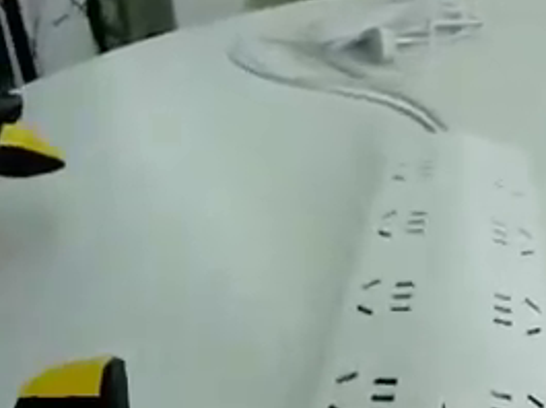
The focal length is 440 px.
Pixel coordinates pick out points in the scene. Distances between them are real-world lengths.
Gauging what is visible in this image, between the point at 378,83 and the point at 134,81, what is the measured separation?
0.262 meters

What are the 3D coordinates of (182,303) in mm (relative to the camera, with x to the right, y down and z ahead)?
(-47, 50, 214)

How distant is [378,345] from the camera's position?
0.484 ft

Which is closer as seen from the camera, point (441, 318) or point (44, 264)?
point (441, 318)

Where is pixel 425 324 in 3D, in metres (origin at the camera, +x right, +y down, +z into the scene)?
(0.054, 0.045, 0.148)

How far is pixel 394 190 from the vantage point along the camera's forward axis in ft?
0.729

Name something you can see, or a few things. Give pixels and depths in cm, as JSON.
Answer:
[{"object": "power strip", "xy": [441, 303], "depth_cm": 15.4}]

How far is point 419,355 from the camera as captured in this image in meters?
0.139

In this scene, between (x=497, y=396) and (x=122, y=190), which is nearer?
(x=497, y=396)

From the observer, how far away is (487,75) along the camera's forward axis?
384 millimetres

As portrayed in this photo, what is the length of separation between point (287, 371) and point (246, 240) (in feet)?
0.282

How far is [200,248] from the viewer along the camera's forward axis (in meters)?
0.244

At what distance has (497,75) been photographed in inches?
15.04

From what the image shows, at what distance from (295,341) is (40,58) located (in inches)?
73.19

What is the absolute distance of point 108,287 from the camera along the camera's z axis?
22.7cm

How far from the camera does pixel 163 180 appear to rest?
300 mm

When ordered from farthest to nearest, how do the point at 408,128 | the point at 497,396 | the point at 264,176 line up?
the point at 408,128
the point at 264,176
the point at 497,396

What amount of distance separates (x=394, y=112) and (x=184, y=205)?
0.601ft
